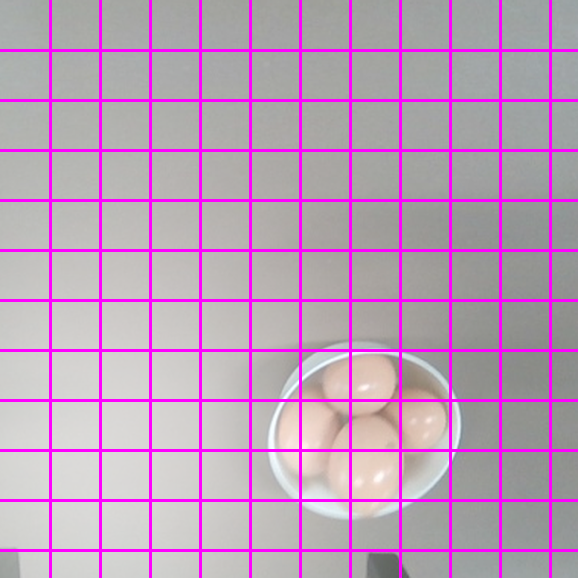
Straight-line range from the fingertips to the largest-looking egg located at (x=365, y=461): 0.189 m.
